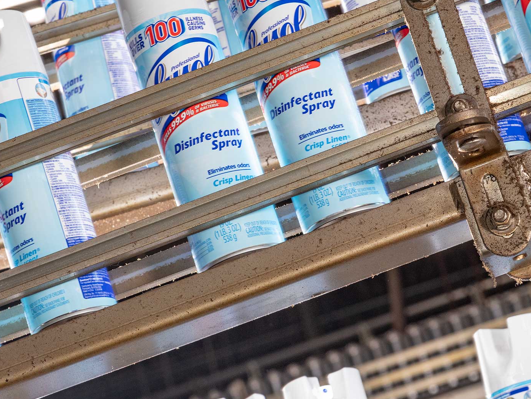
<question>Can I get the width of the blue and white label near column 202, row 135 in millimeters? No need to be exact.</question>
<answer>65</answer>
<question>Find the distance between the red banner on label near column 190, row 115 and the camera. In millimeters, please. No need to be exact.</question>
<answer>1085</answer>
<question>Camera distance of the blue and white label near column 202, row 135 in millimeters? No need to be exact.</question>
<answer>1081</answer>
